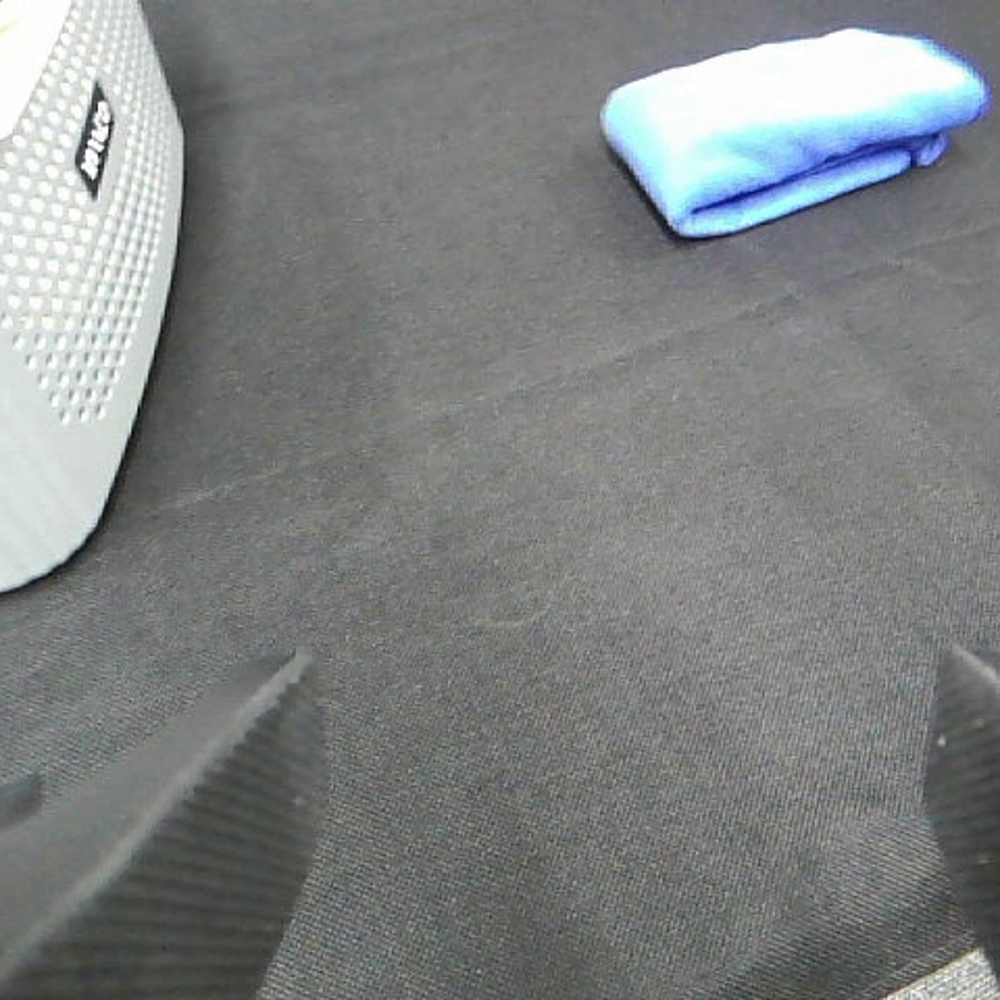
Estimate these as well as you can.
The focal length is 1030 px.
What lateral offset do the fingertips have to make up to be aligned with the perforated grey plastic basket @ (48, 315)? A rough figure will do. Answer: 21 cm to the left
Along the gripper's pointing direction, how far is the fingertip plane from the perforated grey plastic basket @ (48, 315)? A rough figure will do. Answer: 28 cm
